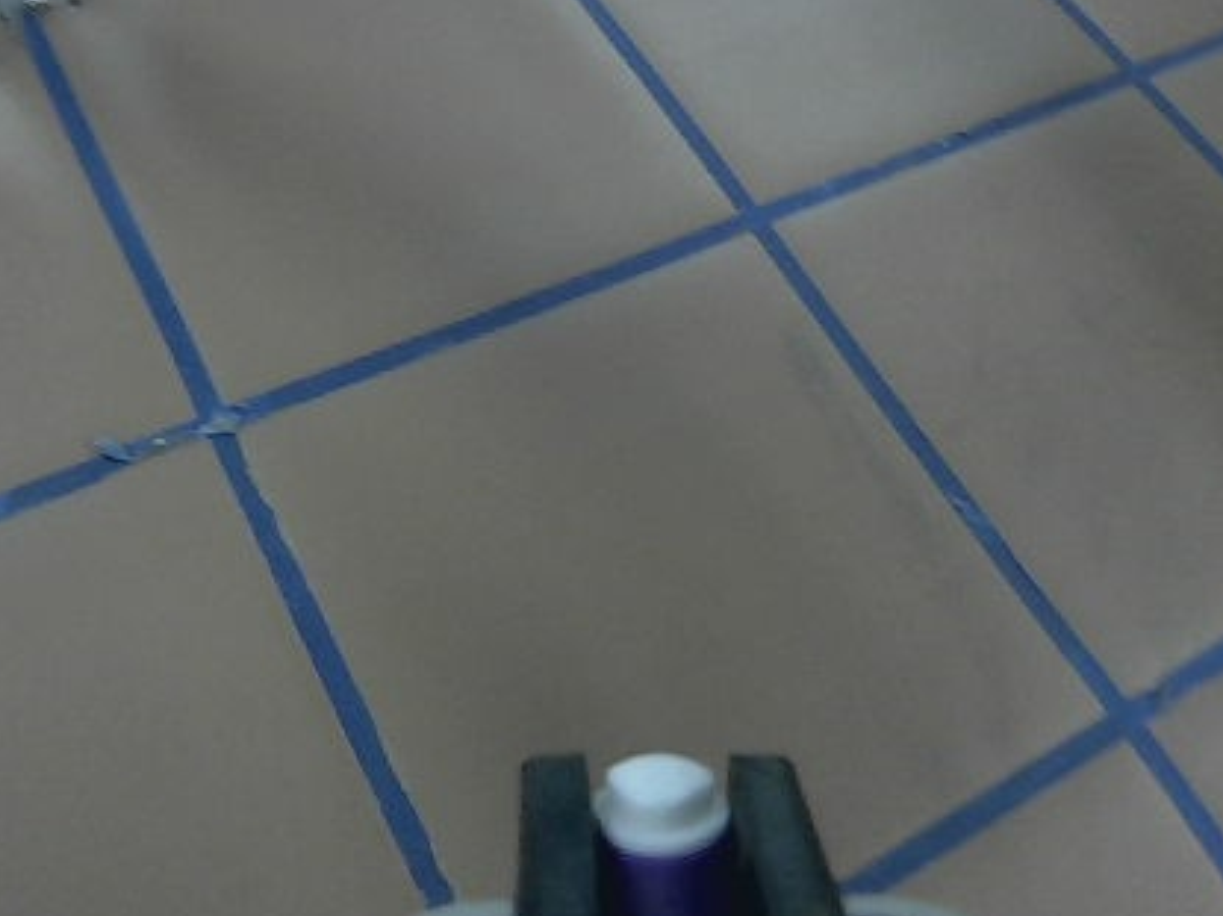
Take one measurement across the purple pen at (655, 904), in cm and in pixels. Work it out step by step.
True size ≈ 1.1 cm
Edges: (613, 905), (725, 903)
Size in pixels = √((725 − 613)² + (905 − 903)²) = 112 px
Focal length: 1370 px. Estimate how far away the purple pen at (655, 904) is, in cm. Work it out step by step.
Distance = focal length × true size ÷ size in pixels = 1370 × 1.1 ÷ 112 = 13.5 cm
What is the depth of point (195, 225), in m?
0.534
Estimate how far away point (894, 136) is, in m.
0.623
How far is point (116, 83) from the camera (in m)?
0.565
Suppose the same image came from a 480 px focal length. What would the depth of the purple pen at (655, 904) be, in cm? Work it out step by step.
Distance = focal length × true size ÷ size in pixels = 480 × 1.1 ÷ 112 = 4.7 cm
